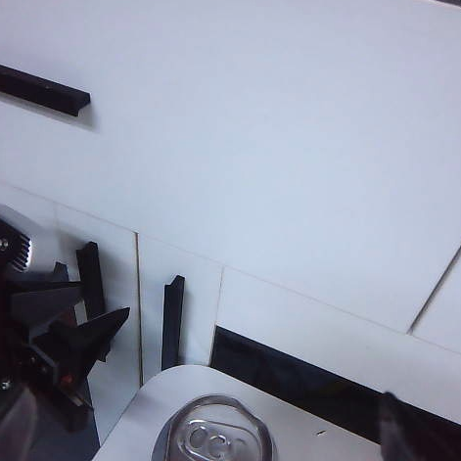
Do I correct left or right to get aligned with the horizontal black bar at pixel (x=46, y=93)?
left

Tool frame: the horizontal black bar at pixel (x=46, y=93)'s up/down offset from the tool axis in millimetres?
up: 12

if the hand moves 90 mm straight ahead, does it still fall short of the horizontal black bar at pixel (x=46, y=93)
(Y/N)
Y

